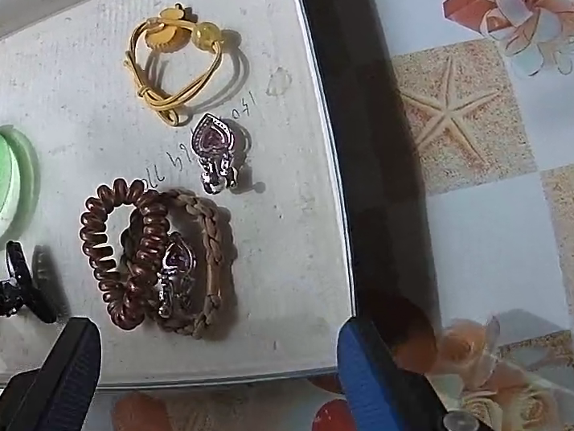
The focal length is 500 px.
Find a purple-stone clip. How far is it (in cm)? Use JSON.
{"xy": [219, 149], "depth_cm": 20.8}
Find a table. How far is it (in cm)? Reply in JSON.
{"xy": [552, 105], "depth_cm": 17.0}
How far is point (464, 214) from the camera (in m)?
0.177
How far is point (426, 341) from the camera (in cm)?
17.2
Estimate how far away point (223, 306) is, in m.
0.199
